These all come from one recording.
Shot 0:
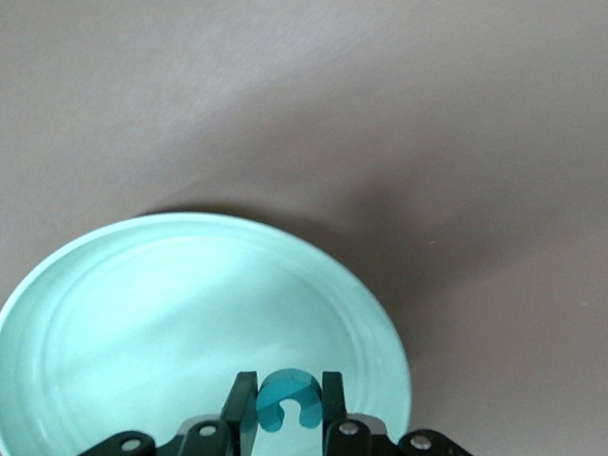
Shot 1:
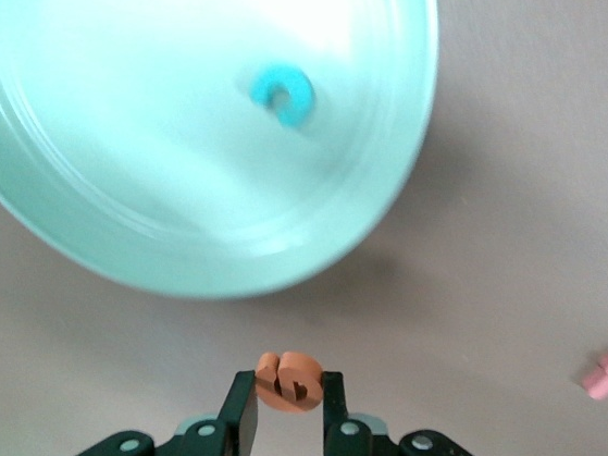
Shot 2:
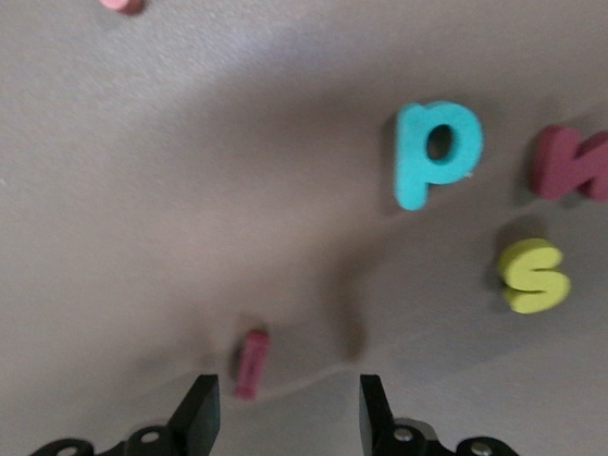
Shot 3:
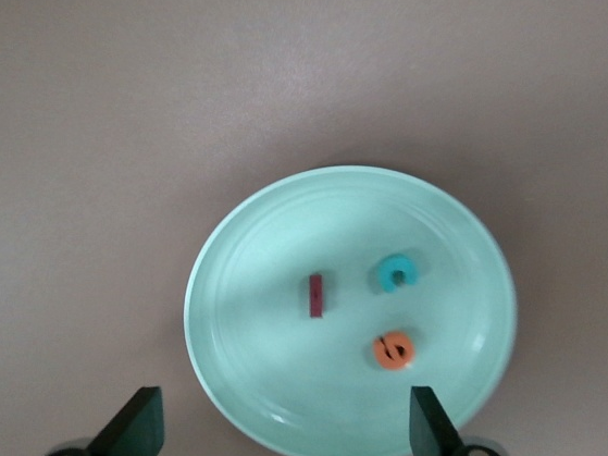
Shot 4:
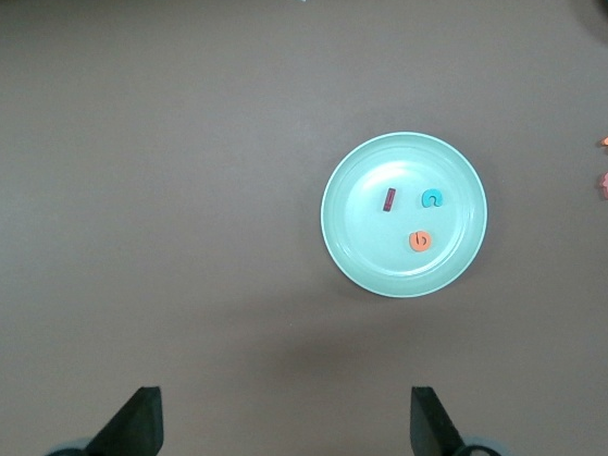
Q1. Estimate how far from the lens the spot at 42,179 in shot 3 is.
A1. 0.259 m

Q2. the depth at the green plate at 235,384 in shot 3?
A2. 0.268 m

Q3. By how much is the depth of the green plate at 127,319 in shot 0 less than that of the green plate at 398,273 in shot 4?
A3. 0.314 m

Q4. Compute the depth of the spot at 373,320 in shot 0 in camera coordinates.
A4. 0.190 m

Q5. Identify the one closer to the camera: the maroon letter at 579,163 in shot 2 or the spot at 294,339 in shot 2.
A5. the maroon letter at 579,163 in shot 2

